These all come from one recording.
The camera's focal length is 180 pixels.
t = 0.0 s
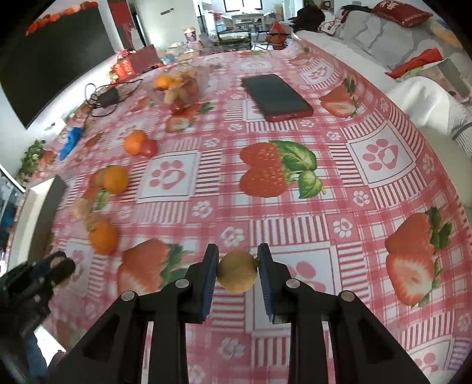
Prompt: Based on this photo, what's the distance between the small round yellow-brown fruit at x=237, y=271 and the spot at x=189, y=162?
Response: 5.8 inches

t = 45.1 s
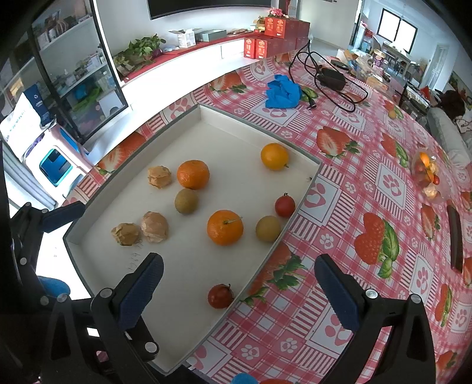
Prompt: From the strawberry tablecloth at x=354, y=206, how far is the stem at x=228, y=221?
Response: 6.9 inches

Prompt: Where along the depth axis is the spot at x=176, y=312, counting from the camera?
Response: 6.1 inches

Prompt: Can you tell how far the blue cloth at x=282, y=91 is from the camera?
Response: 12.6 inches

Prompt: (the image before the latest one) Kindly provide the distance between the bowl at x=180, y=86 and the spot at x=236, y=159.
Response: 7.3 inches

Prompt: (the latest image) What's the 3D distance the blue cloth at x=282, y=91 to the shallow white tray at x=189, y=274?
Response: 14.4 inches

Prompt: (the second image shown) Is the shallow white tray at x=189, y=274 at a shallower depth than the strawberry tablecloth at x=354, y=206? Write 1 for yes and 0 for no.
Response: 1

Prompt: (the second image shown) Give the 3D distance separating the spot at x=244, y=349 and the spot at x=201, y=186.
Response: 7.3 inches

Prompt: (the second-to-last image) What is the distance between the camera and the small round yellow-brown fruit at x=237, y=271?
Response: 4.0 inches

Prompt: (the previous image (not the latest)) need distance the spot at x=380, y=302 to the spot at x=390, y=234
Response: 2.5 inches

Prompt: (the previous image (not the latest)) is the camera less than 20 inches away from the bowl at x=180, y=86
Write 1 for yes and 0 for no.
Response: 1

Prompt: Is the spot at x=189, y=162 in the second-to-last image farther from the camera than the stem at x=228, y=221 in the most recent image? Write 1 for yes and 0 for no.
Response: 1

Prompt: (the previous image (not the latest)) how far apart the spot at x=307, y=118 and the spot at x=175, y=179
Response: 7.6 inches

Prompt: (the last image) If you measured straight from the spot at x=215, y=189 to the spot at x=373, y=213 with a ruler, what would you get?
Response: 8.9 inches

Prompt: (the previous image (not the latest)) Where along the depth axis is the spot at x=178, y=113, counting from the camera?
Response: 10.7 inches

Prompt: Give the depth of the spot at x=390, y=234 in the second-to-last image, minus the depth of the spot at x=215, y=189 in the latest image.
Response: -3.8 inches

